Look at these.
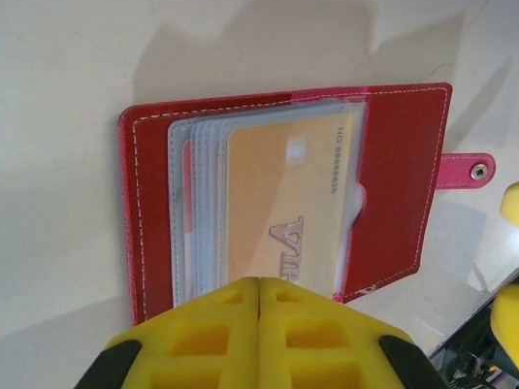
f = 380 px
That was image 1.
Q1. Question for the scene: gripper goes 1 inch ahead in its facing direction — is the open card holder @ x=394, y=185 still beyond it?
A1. Yes.

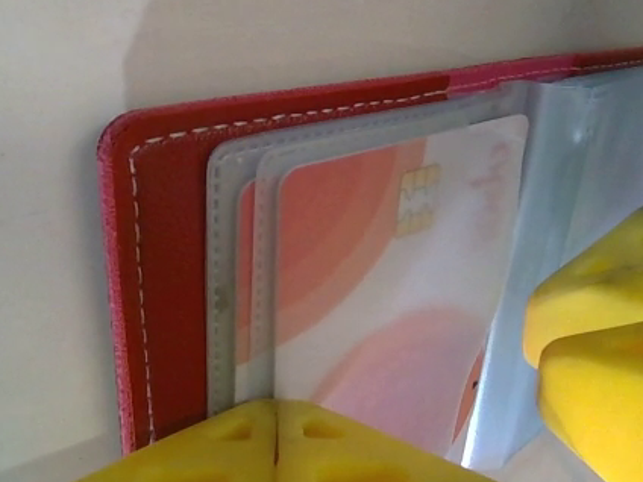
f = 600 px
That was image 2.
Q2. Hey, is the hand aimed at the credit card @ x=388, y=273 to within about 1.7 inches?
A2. Yes.

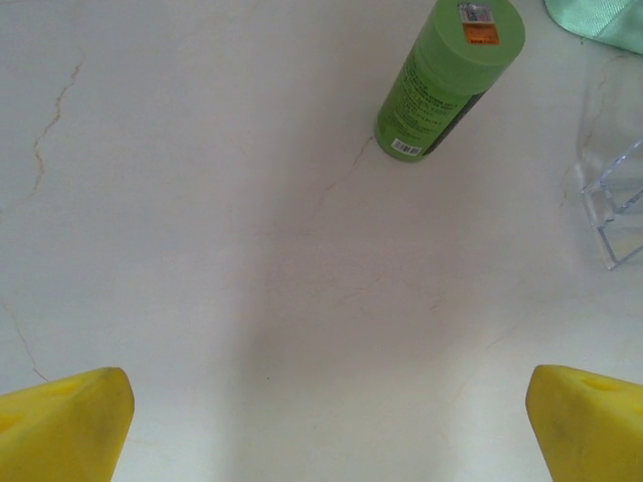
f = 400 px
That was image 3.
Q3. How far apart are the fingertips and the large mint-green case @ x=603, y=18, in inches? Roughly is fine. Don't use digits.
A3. Sixteen inches.

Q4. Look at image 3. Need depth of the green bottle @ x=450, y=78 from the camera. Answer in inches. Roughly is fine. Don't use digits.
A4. Eight inches.

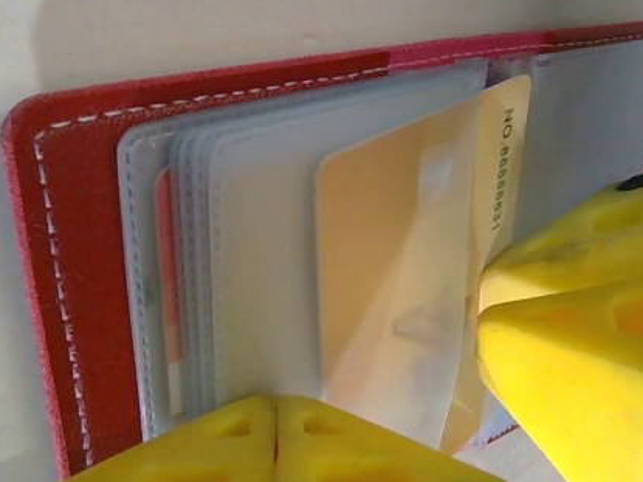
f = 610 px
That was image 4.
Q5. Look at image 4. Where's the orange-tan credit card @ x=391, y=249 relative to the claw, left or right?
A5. Right.

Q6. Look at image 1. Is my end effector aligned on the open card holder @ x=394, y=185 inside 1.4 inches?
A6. No.

